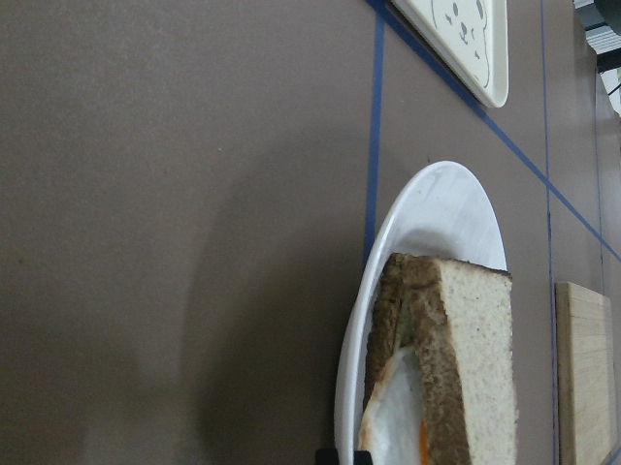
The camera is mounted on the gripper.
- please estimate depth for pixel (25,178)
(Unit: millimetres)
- Estimated at 121 mm.
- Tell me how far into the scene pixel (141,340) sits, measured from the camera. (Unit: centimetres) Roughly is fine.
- I'd say 14 cm.
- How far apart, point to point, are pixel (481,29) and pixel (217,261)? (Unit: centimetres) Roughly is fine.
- Somewhere around 36 cm.
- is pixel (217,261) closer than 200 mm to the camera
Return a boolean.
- true
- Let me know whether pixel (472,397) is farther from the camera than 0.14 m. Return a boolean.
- true
